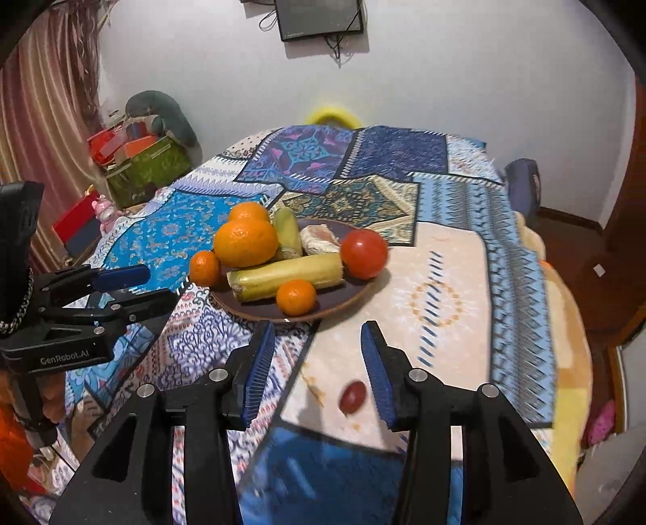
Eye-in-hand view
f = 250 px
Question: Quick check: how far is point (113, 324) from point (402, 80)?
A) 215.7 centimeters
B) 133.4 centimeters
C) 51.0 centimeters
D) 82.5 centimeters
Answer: B

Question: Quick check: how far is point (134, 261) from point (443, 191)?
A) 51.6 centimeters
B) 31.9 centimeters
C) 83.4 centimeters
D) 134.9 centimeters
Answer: A

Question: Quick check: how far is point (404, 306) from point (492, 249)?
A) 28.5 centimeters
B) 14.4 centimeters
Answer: B

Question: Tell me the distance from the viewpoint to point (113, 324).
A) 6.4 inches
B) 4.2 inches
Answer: B

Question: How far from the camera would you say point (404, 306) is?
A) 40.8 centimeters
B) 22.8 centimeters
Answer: B

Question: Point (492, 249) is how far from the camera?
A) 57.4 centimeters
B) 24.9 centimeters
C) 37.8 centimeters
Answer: B

